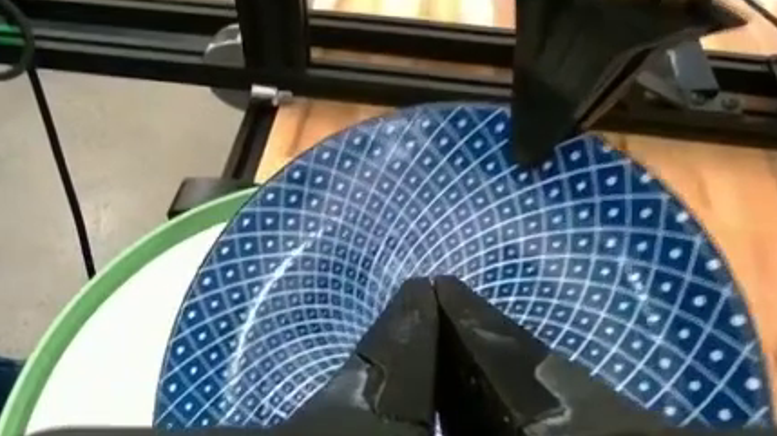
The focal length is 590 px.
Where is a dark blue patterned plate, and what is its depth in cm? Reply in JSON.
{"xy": [404, 199], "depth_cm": 24.0}
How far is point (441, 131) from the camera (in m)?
0.236
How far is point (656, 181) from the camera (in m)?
0.186
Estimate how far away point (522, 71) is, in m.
0.198
